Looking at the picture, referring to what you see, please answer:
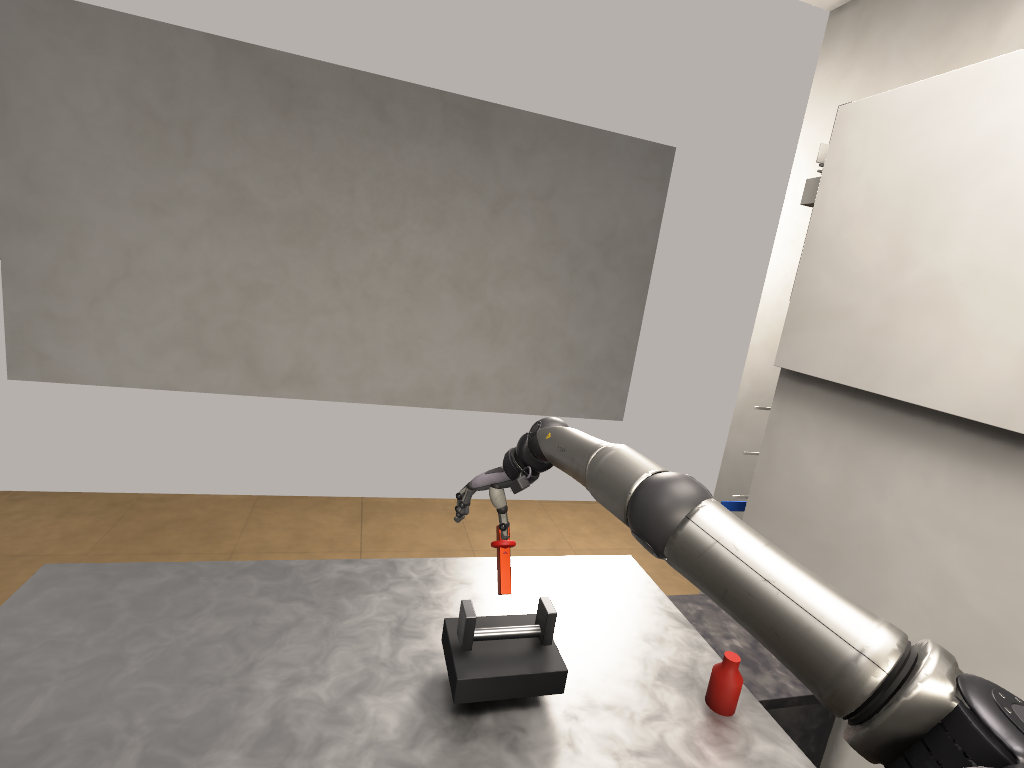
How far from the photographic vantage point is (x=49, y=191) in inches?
168.58

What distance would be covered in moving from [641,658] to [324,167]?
495.4 cm

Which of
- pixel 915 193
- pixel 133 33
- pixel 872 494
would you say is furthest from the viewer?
pixel 133 33

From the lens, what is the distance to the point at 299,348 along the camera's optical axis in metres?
5.08

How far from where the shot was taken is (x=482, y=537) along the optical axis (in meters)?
3.03

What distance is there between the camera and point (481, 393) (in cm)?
567.7

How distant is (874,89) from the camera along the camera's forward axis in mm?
2299

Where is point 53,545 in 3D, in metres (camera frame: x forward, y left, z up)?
(2.391, 2.116, -0.745)

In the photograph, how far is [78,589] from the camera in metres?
0.93

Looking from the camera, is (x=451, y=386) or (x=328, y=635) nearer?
(x=328, y=635)

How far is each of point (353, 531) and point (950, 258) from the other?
2773 mm

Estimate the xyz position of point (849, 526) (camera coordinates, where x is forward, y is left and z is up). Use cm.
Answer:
(142.7, -93.0, -39.3)

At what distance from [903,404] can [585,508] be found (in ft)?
8.21

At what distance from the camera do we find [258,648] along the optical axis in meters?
0.86

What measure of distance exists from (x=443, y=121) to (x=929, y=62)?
3879mm

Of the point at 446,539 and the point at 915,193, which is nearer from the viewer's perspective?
the point at 915,193

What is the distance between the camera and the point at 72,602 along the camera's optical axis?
0.90 metres

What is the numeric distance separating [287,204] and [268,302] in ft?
3.03

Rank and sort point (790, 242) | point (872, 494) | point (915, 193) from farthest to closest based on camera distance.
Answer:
point (790, 242) > point (872, 494) > point (915, 193)

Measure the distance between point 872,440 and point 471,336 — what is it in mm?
4392

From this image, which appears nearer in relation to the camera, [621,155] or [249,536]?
[249,536]

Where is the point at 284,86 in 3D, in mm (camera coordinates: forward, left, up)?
(4536, 1992, 2605)

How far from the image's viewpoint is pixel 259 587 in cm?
101.1
